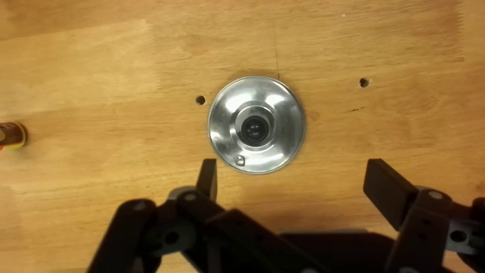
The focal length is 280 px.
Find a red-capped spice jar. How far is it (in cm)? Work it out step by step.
Location: (12, 131)
Opposite edges: (13, 122), (13, 149)
Size in the image = 149 - 122 = 27 px
Actual size ≈ 2.8 cm
Distance = focal length · actual size / size in the image = 280 · 2.8 / 27 = 29.0 cm
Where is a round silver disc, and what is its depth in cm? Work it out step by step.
Location: (256, 115)
Opposite edges: (222, 90), (291, 159)
Size in the image = √((291 - 222)² + (159 - 90)²) = 98 px
Actual size ≈ 9.5 cm
Distance = focal length · actual size / size in the image = 280 · 9.5 / 98 = 27.1 cm
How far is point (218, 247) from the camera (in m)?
0.09
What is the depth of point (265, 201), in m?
0.29
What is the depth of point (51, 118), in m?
0.30
